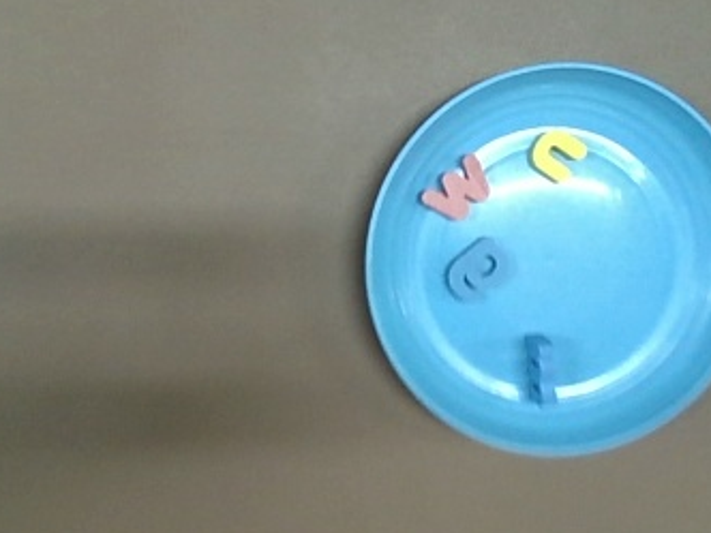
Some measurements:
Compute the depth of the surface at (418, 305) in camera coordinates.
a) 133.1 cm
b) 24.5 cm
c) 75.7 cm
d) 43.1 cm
d)
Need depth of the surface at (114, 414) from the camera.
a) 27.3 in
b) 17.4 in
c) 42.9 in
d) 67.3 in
b)
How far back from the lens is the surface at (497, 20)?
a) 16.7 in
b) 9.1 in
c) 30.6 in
a)
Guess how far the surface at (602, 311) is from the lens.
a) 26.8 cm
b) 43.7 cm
b)
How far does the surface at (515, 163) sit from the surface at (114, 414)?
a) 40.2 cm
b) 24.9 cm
b)
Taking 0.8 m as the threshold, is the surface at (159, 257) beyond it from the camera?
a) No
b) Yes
a)
